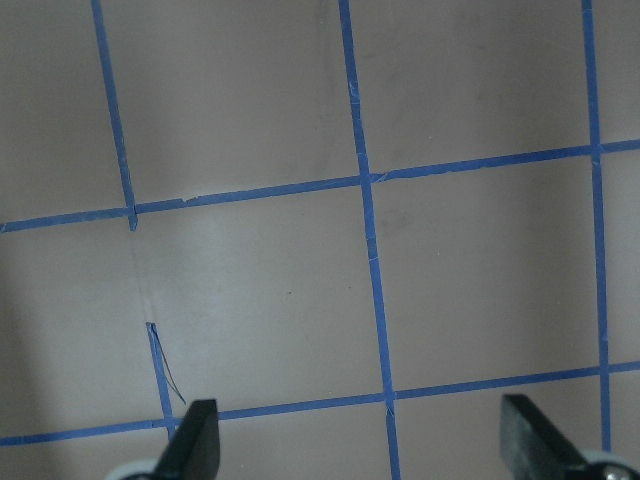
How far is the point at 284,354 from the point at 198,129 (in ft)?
0.836

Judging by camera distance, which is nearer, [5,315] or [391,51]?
[391,51]

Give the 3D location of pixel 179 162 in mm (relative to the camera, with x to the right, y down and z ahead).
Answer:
(-147, -80, 480)

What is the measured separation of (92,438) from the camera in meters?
0.523

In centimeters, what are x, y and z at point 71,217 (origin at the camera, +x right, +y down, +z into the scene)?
(-26.3, -2.4, 48.8)

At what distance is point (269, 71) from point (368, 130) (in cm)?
11.6

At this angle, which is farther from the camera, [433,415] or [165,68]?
[433,415]

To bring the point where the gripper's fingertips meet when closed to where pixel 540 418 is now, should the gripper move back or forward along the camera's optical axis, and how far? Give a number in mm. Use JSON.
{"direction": "back", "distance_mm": 33}

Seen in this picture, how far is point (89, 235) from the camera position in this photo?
19.32 inches

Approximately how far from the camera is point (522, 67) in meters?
0.465

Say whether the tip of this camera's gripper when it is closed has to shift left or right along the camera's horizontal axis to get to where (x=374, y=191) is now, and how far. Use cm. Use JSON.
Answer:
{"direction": "right", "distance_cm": 4.3}

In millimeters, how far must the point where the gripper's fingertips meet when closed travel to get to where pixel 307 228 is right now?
337

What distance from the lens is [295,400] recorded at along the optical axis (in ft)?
1.691

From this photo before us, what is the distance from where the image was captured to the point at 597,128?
0.473 metres

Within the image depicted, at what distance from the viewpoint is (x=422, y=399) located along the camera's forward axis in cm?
51.4

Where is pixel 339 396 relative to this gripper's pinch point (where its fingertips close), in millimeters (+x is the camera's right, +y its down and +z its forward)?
(7, 115, 354)

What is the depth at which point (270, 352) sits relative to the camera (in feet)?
1.666

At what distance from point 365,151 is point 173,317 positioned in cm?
27.1

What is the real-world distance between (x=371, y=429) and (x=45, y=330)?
374 millimetres

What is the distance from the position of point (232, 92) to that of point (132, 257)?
0.664ft

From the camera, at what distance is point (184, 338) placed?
50.6 cm

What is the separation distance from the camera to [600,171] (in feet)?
1.571

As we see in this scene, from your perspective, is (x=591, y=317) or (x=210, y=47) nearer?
(x=210, y=47)

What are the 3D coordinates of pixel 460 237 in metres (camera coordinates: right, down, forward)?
(0.145, -0.003, 0.489)

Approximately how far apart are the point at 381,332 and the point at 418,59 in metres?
0.285
